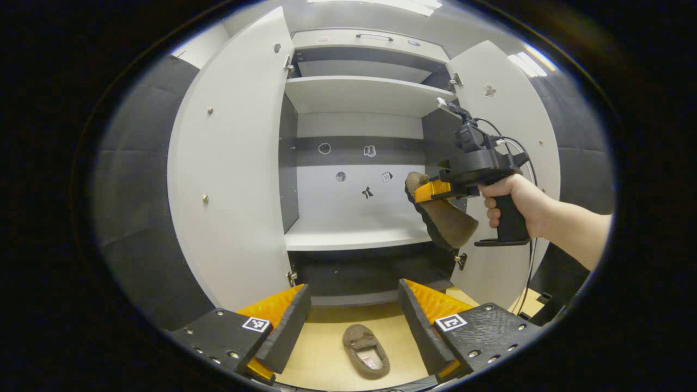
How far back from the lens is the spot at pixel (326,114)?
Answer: 57.3 cm
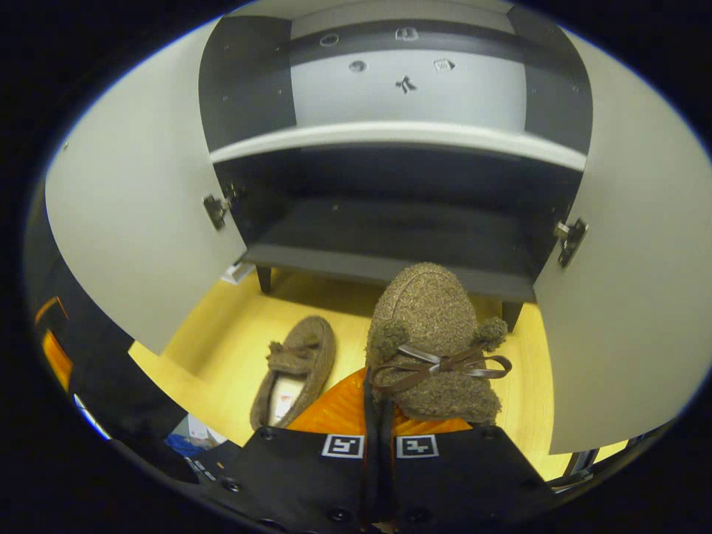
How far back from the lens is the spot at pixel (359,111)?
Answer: 40.3 cm
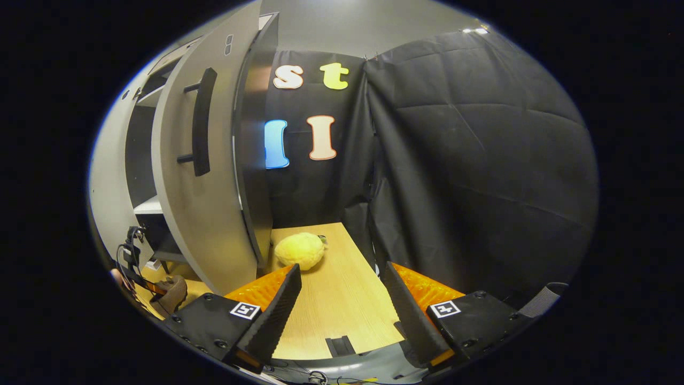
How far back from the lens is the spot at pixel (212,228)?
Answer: 19.9 cm
